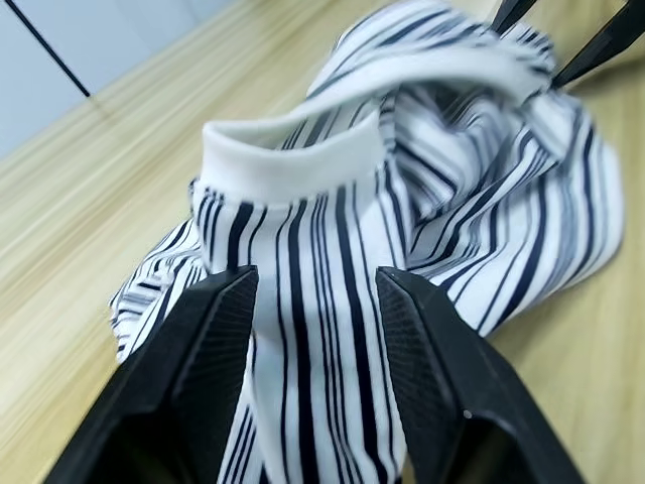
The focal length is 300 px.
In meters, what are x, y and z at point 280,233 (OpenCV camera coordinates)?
(-0.016, -0.009, 0.113)

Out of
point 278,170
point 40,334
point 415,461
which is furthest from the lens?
point 40,334

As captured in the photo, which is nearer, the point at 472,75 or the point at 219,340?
the point at 219,340

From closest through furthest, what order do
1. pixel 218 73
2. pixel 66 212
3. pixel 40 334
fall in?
pixel 40 334 < pixel 66 212 < pixel 218 73

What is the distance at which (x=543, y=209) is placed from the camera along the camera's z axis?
0.423ft

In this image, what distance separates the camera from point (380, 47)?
128mm

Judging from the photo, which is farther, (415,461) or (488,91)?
(488,91)

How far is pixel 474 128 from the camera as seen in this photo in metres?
0.13

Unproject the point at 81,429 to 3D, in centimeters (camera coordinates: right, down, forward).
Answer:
(-3.8, 2.7, 4.8)

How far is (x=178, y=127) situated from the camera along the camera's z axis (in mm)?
373

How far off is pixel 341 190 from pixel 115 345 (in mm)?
157

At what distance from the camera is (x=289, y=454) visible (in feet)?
0.33

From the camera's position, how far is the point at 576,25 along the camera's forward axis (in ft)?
0.78

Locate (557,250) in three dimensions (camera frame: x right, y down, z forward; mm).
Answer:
(88, -3, 115)

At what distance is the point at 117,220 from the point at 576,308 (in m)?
0.32

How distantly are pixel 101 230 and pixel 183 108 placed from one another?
0.23 metres

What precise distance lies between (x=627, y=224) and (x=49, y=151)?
2.357 ft

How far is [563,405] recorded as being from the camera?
0.315 ft

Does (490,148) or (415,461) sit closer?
(415,461)

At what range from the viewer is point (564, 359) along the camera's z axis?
0.341 feet

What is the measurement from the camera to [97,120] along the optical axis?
54.1 centimetres

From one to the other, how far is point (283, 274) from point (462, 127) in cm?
9.7

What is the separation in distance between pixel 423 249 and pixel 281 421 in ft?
0.29
